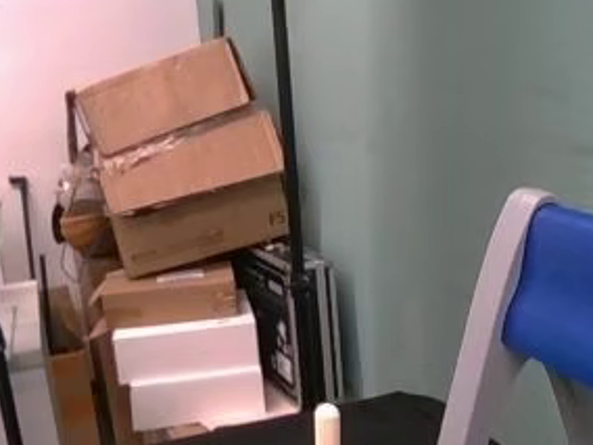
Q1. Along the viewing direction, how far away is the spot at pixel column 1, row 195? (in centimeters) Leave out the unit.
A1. 254.8

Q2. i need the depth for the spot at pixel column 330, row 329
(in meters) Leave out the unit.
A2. 1.751

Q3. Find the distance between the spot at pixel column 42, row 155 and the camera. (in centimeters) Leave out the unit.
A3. 257.6

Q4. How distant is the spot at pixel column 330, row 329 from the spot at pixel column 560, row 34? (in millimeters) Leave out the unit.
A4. 915

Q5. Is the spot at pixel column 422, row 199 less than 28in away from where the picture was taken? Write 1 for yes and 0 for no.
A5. 0

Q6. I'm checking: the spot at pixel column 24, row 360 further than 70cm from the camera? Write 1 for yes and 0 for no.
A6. 1

